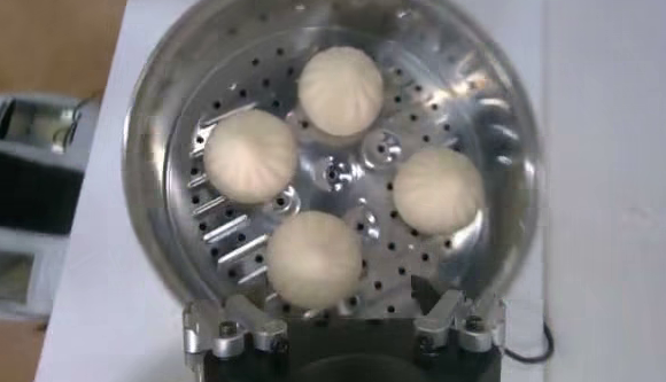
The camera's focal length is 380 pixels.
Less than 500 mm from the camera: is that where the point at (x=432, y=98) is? yes
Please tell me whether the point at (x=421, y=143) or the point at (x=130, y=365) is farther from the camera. point at (x=130, y=365)
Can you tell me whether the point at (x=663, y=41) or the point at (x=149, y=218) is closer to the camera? point at (x=149, y=218)
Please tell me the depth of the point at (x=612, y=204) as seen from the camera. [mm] 525
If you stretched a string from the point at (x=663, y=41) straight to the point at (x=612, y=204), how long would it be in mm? 285
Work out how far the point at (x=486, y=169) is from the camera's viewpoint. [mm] 322
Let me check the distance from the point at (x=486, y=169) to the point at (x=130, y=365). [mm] 429
